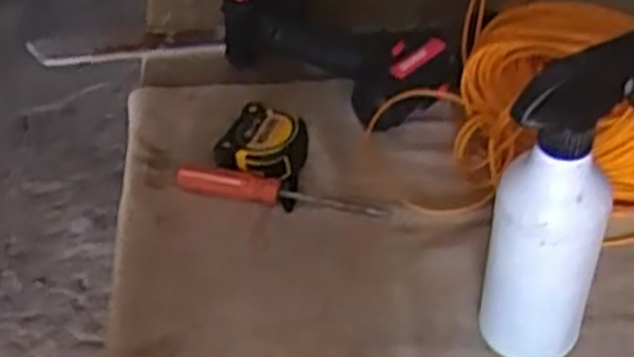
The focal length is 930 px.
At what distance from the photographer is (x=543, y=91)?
0.49 meters

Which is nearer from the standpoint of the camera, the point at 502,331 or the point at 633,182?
the point at 502,331

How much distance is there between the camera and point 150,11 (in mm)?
1020

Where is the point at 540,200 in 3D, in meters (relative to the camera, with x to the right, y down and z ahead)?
(0.128, 0.013, 0.529)

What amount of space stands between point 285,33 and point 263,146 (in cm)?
16.8

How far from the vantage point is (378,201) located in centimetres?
76.8

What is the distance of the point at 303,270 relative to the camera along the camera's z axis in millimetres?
709

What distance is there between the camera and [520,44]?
75.4 centimetres

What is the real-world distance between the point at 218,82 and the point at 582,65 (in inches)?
18.52

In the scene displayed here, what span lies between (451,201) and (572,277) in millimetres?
205

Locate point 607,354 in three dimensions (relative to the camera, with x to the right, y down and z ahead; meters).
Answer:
(0.200, 0.121, 0.634)

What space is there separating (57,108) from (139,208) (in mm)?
1495

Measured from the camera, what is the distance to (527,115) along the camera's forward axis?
0.49 m

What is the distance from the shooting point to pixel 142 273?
729mm

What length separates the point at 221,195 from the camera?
30.66 inches

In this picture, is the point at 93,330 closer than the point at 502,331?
No

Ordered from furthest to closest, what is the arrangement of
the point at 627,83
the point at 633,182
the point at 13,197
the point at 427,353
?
the point at 13,197 → the point at 633,182 → the point at 427,353 → the point at 627,83

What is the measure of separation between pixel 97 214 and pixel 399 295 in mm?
1305

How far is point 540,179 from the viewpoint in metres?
0.53

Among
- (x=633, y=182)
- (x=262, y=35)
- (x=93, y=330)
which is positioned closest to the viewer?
(x=633, y=182)

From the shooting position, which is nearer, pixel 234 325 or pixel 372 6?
pixel 234 325

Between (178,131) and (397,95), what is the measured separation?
20.3 centimetres

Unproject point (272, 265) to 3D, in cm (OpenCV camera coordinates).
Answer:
(-3.4, 6.7, 71.7)
